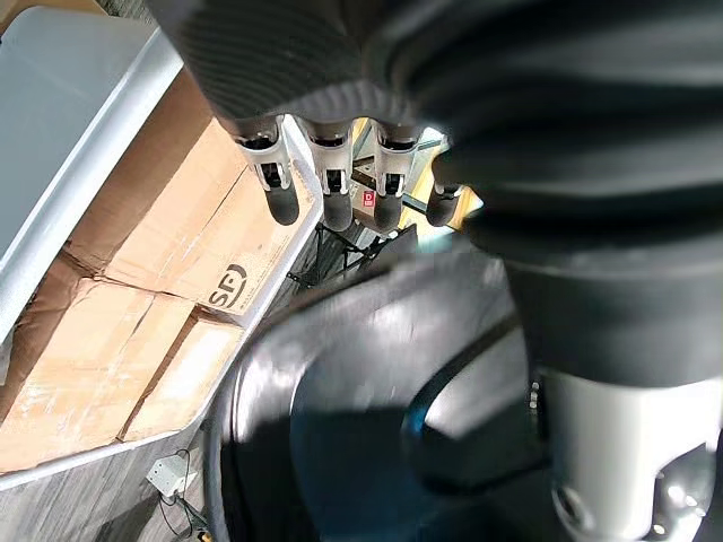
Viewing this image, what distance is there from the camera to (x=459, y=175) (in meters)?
0.065

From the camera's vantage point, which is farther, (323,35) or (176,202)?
(176,202)

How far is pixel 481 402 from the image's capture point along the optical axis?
0.145 m

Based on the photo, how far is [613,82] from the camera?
4.4cm

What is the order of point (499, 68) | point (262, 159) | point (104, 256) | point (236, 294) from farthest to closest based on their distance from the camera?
1. point (236, 294)
2. point (104, 256)
3. point (262, 159)
4. point (499, 68)

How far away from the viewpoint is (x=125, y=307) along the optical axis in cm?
37.7

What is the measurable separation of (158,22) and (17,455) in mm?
491

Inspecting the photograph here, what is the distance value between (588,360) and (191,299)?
1.669 feet

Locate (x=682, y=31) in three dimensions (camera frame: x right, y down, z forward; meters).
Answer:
(0.037, -0.030, 0.040)

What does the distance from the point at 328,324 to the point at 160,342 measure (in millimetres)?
448

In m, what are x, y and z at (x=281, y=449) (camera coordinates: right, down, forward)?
(-0.033, 0.060, 0.124)

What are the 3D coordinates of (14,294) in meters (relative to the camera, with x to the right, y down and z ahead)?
(-0.309, 0.009, 0.290)

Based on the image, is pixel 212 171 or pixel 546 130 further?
pixel 212 171

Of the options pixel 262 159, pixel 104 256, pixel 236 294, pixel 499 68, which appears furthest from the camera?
pixel 236 294

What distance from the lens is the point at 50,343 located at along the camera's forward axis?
320 mm

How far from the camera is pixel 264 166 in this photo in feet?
0.459

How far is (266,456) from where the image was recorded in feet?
0.393

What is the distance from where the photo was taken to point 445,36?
5.0 centimetres

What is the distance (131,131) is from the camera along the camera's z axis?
1.010 ft

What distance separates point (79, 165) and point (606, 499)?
0.402 meters

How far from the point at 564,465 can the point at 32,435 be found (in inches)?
19.70

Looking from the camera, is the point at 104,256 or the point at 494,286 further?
the point at 104,256

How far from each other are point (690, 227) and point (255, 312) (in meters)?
0.690
